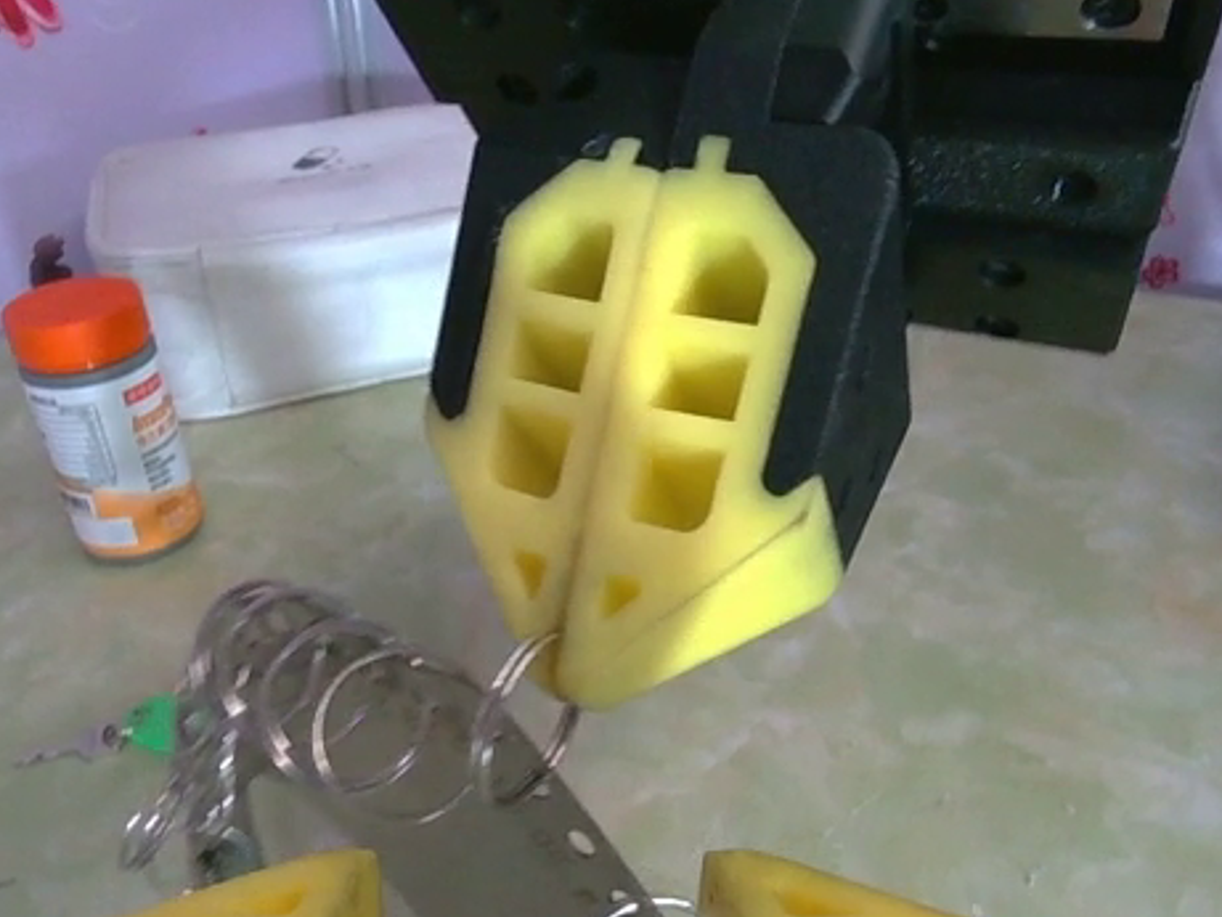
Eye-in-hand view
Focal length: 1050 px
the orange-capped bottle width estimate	5.0 cm
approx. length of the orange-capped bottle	11.6 cm
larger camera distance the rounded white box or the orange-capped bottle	the rounded white box
